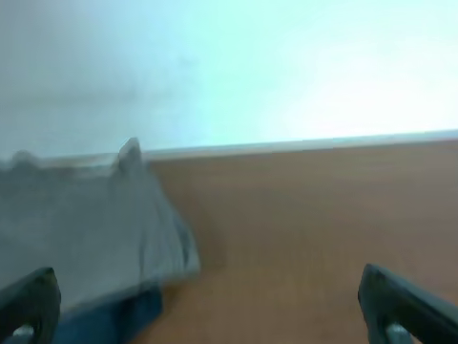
Should the hand be moved left or right to match up with the shorts at pixel (49, 234)? Left
how much further does the gripper need to advance to be level with the shorts at pixel (49, 234)
(Unit: inches) 7.0 in
